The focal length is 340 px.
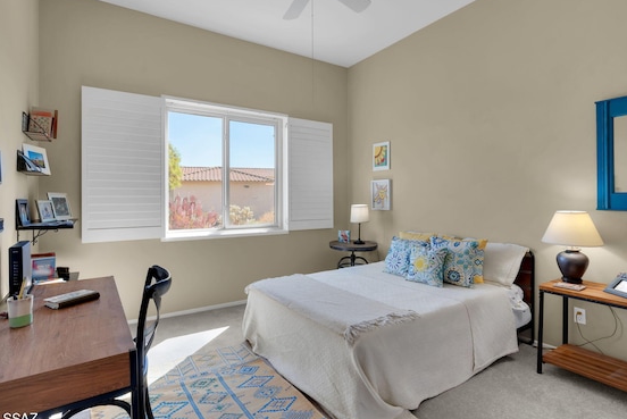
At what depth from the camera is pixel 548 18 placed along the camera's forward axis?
2851 mm

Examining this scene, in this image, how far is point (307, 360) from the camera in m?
2.27

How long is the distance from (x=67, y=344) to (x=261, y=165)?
10.9 ft

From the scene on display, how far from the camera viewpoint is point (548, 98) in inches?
114

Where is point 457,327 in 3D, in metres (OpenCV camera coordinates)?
(0.98, 0.81, 2.42)

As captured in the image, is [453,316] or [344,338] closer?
[344,338]

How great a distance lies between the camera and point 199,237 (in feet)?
12.3

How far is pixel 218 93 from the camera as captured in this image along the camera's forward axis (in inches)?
152

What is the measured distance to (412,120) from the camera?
13.2 ft

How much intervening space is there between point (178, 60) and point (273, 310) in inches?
110

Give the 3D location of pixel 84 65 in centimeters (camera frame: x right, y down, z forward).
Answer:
(-215, -135, 310)

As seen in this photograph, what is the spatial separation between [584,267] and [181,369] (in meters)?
3.02

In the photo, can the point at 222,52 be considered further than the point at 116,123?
Yes

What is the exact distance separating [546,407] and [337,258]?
295cm

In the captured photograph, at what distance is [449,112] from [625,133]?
1462 mm

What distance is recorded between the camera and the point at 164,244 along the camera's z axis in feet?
11.7

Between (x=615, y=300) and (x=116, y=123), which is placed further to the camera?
(x=116, y=123)

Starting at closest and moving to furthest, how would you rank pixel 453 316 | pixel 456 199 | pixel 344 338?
pixel 344 338 → pixel 453 316 → pixel 456 199

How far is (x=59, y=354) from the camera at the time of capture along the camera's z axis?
1.14 meters

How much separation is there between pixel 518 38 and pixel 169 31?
338 cm

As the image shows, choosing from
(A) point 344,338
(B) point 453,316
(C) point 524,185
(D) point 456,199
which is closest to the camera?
(A) point 344,338

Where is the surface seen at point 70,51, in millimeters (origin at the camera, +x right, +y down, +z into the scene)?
(-2231, -1454, 3033)

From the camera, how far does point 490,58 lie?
3.26 m
